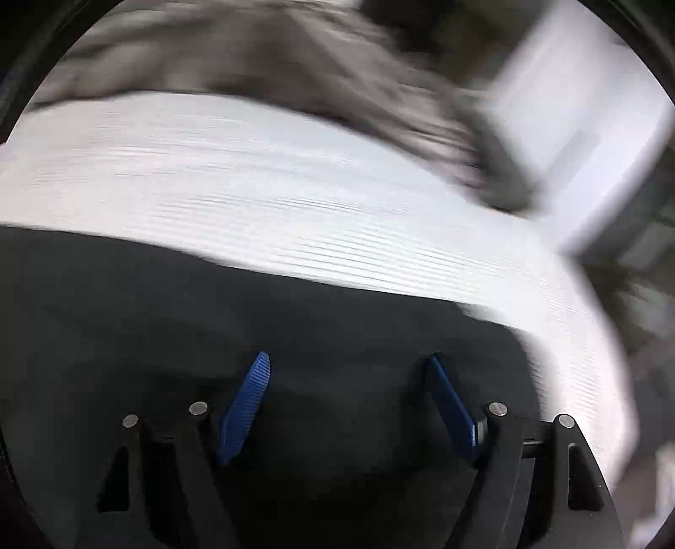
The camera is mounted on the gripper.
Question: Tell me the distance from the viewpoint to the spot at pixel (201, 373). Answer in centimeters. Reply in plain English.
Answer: In this image, the depth of the spot at pixel (201, 373) is roughly 10.7 cm.

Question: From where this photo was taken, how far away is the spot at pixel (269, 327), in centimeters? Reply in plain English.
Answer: The camera is separated from the spot at pixel (269, 327) by 13.0 cm.

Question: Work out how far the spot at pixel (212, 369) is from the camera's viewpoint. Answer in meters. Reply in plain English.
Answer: The estimated depth of the spot at pixel (212, 369) from the camera is 0.110 m.

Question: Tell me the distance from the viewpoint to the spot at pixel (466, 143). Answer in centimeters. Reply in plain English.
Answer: From the lens, the spot at pixel (466, 143) is about 53.0 cm away.

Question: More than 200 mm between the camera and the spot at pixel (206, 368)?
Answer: no

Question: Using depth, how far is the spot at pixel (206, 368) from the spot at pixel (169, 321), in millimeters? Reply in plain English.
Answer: distance from the spot at pixel (206, 368) to the spot at pixel (169, 321) is roughly 37 mm

